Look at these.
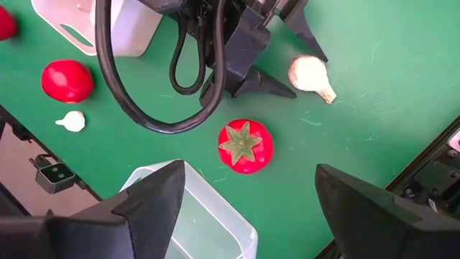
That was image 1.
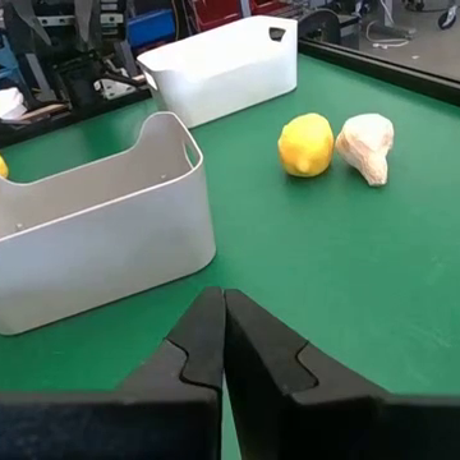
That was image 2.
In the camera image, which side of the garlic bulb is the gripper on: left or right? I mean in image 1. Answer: left
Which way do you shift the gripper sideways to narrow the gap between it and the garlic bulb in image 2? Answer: right
